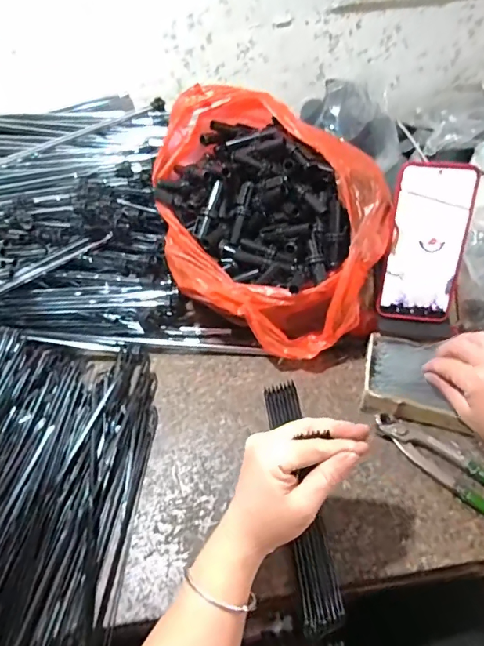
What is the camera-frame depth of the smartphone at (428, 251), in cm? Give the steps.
Opposite edges: (441, 162), (414, 321)
Physical size across the view ≈ 17.0 cm
Size in pixels = √((441 - 414)² + (321 - 162)²) = 161 px
Focal length ≈ 440 px
Distance = focal length × physical size / size in pixels = 440 × 17.0 / 161 = 46.5 cm
